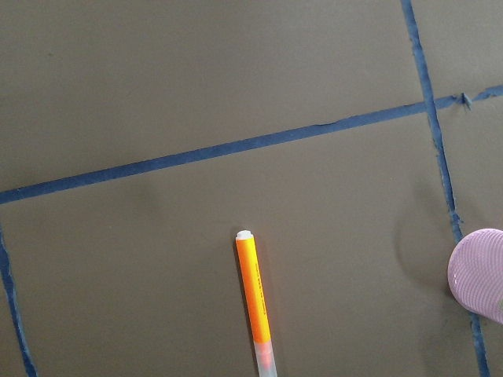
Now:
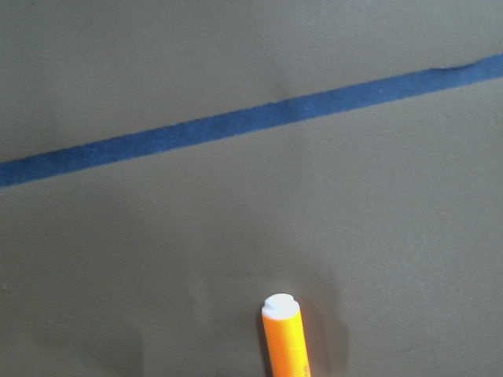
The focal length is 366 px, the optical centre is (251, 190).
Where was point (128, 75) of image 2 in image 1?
[173, 127]
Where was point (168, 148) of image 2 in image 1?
[191, 161]
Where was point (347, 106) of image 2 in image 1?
[276, 142]
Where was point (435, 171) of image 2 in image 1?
[319, 172]
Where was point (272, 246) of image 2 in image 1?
[240, 208]
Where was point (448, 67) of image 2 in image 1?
[323, 124]
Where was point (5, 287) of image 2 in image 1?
[111, 227]
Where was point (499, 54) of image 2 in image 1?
[347, 117]
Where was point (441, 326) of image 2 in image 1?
[324, 248]
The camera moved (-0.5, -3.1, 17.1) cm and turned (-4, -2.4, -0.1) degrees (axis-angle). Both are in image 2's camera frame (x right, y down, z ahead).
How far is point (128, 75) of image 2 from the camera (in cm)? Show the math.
Match in image 1: (173, 127)
Lens distortion: small
Corrected for the turn = (173, 127) rotated by (4, 2.4, 0.1) degrees = (188, 101)
Disparity in x = 188 - 128 = 60 px
Pixels from centre = 188 - 251 = -63 px
Depth = (focal length × move right - pixels from centre × move ahead) / disparity = (366 × (-0.5) - (-63) × 17.1) / 60 = (-183 - (-1077.3)) / 60 = 894.3 / 60 = 14.9 cm
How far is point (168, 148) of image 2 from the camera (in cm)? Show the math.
Match in image 1: (191, 161)
Lens distortion: small
Corrected for the turn = (191, 161) rotated by (4, 2.4, 0.1) degrees = (206, 135)
Disparity in x = 206 - 168 = 38 px
Pixels from centre = 206 - 251 = -45 px
Depth = (focal length × move right - pixels from centre × move ahead) / disparity = (366 × (-0.5) - (-45) × 17.1) / 38 = (-183 - (-769.5)) / 38 = 586.5 / 38 = 15.4 cm
